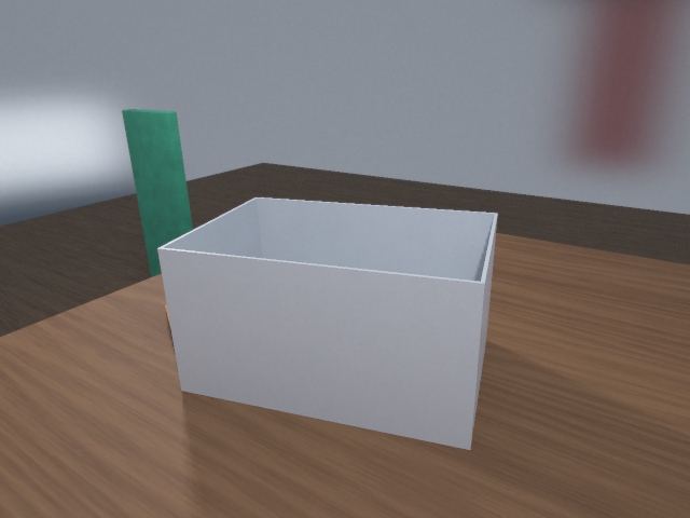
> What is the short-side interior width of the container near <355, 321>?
18 centimeters.
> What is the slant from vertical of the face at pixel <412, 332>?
0°.
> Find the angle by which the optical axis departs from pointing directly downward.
69°.
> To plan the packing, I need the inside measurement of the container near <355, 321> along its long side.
28 centimeters.
